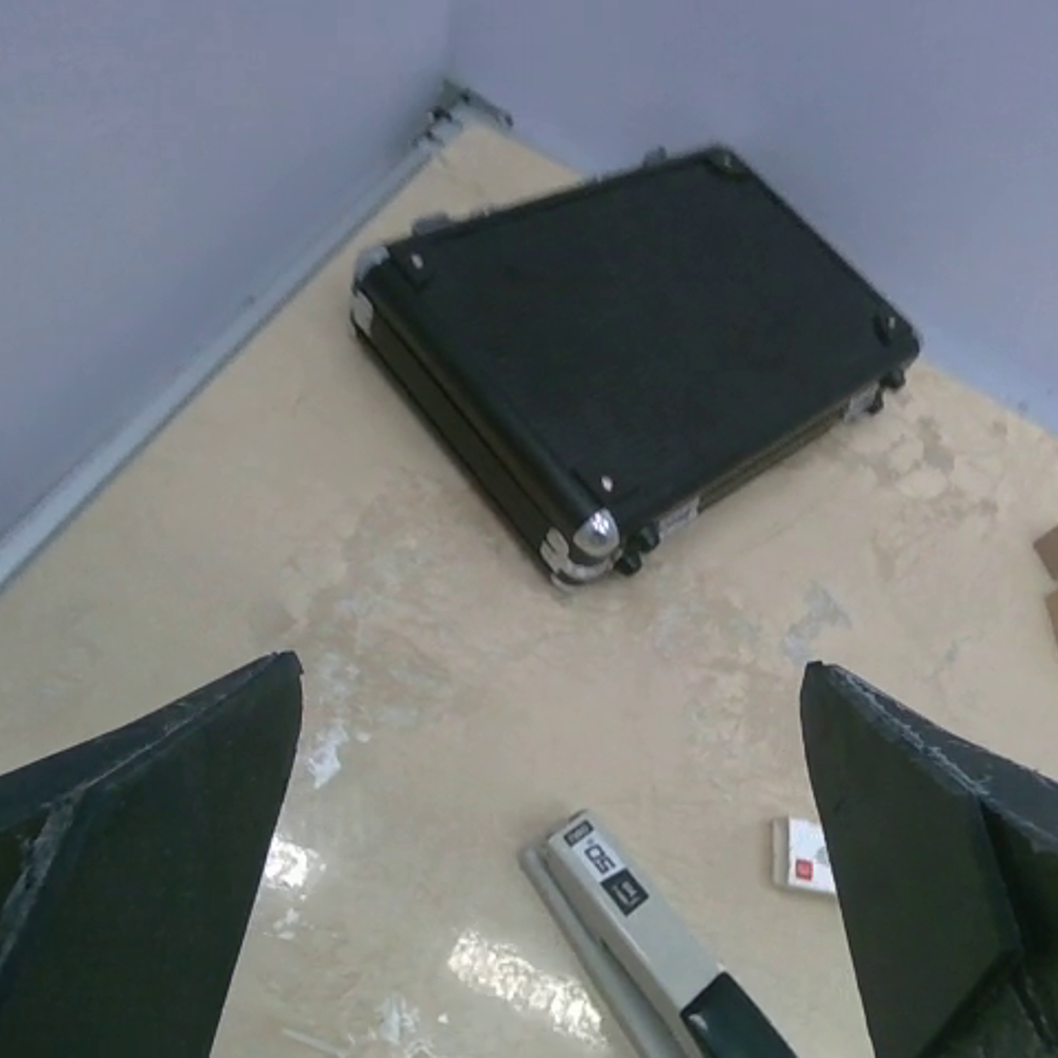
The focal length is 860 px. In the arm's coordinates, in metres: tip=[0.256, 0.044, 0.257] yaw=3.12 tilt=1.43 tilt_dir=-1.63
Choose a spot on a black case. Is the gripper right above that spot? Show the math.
Black case: pixel (631, 340)
Going straight down, the gripper lands at: (399, 914)
Offset right in the picture ~ 0.082 m
Offset up in the picture ~ 0.279 m
Picture right, in the arm's axes = (cos(yaw), sin(yaw)) = (cos(3.12), sin(3.12)) = (-1.000, 0.022)
Picture up, in the arm's axes = (-sin(yaw), cos(yaw)) = (-0.022, -1.000)
Move = offset right * picture right + offset up * picture up = 0.082 * (-1.000, 0.022) + 0.279 * (-0.022, -1.000) = (-0.088, -0.277) m
Goal = tip + move = (0.256, 0.044) + (-0.088, -0.277) = (0.168, -0.233) m
Length of the move = sqrt((-0.088)**2 + (-0.277)**2) = 0.291 m
Lined up (within 0.02 m)? 0.291 >= 0.02, so no
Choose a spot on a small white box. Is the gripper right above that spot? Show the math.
Small white box: pixel (801, 854)
Going straight down, the gripper lands at: (399, 914)
Offset right in the picture ~ 0.175 m
Offset up in the picture ~ 0.031 m
Picture right, in the arm's axes = (cos(yaw), sin(yaw)) = (cos(3.12), sin(3.12)) = (-1.000, 0.022)
Picture up, in the arm's axes = (-sin(yaw), cos(yaw)) = (-0.022, -1.000)
Move = offset right * picture right + offset up * picture up = 0.175 * (-1.000, 0.022) + 0.031 * (-0.022, -1.000) = (-0.176, -0.027) m
Goal = tip + move = (0.256, 0.044) + (-0.176, -0.027) = (0.080, 0.017) m
Length of the move = sqrt((-0.176)**2 + (-0.027)**2) = 0.178 m
Lined up (within 0.02 m)? 0.178 >= 0.02, so no
